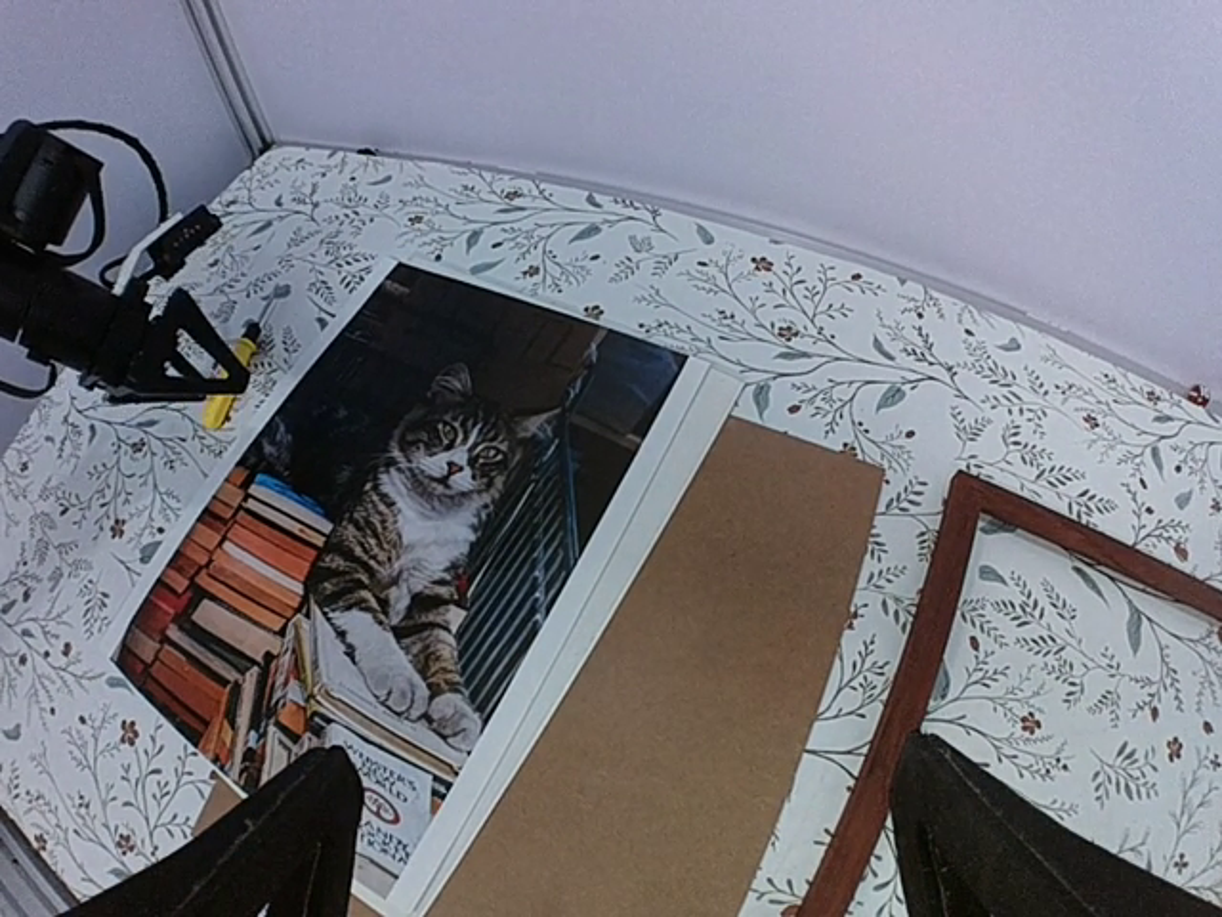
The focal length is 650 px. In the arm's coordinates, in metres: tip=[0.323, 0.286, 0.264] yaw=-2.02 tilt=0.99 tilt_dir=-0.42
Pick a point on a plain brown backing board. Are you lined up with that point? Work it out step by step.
Plain brown backing board: at (642, 803)
Spot straight below the gripper: (644, 808)
Offset right in the image ≈ -0.001 m
Offset up in the image ≈ 0.003 m
Image right, in the arm's axes = (cos(yaw), sin(yaw)) = (cos(-2.02), sin(-2.02)) = (-0.434, -0.901)
Image up, in the arm's axes = (-sin(yaw), cos(yaw)) = (0.901, -0.434)
Move = offset right × image right + offset up × image up = -0.001 × (-0.434, -0.901) + 0.003 × (0.901, -0.434) = (0.003, 0.000) m
Target = tip + move = (0.323, 0.286) + (0.003, 0.000) = (0.326, 0.286) m
Distance to move = √(0.003² + 0.000²) = 0.003 m
Lined up (within 0.02 m)? 0.003 < 0.02, so yes
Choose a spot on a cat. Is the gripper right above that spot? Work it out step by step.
Cat: at (384, 581)
Spot straight below the gripper: (644, 808)
Offset right in the image ≈ -0.156 m
Offset up in the image ≈ 0.132 m
Image right, in the arm's axes = (cos(yaw), sin(yaw)) = (cos(-2.02), sin(-2.02)) = (-0.434, -0.901)
Image up, in the arm's axes = (-sin(yaw), cos(yaw)) = (0.901, -0.434)
Move = offset right × image right + offset up × image up = -0.156 × (-0.434, -0.901) + 0.132 × (0.901, -0.434) = (0.187, 0.083) m
Target = tip + move = (0.323, 0.286) + (0.187, 0.083) = (0.510, 0.369) m
Distance to move = √(0.187² + 0.083²) = 0.205 m
Lined up (within 0.02 m)? 0.205 ≥ 0.02, so no
